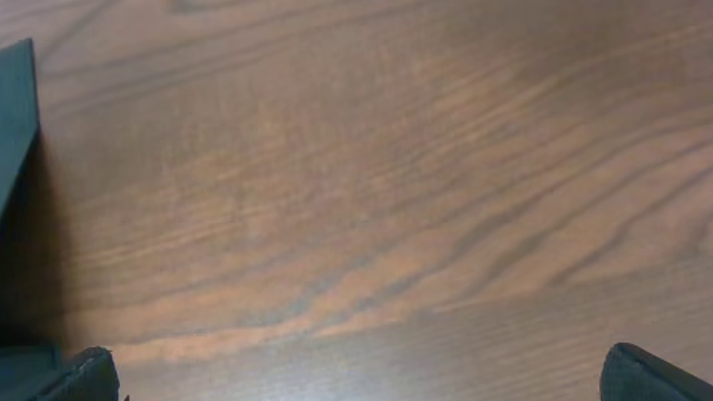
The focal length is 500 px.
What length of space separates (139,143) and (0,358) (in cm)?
16.2

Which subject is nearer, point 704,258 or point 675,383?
point 675,383

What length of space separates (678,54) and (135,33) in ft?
1.189

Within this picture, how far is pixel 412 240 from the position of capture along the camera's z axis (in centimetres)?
29.8

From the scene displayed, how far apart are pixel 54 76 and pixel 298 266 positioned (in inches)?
10.02

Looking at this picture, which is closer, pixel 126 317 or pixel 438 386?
pixel 438 386

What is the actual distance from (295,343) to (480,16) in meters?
0.232

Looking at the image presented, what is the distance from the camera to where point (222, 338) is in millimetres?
317

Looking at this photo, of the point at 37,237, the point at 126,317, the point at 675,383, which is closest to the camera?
the point at 675,383

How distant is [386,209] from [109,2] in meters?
0.276

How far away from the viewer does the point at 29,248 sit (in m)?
0.364

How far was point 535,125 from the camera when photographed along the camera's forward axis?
0.957ft

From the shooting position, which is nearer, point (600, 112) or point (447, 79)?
point (600, 112)

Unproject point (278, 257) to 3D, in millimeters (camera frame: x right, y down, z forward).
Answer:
(-49, 36, 316)

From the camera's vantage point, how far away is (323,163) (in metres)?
0.320

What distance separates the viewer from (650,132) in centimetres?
27.6

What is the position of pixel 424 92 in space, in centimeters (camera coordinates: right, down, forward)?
(4.3, -6.7, 31.1)

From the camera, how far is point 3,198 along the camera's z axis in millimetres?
335

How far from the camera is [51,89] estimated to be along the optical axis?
384 millimetres

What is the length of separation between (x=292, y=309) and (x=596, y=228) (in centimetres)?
18.3

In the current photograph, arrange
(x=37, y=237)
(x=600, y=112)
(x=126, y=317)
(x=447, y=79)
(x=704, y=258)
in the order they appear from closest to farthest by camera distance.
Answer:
(x=704, y=258) → (x=600, y=112) → (x=447, y=79) → (x=126, y=317) → (x=37, y=237)

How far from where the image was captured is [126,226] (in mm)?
348

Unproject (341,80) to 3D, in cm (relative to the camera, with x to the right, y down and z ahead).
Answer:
(-0.9, -7.8, 32.6)
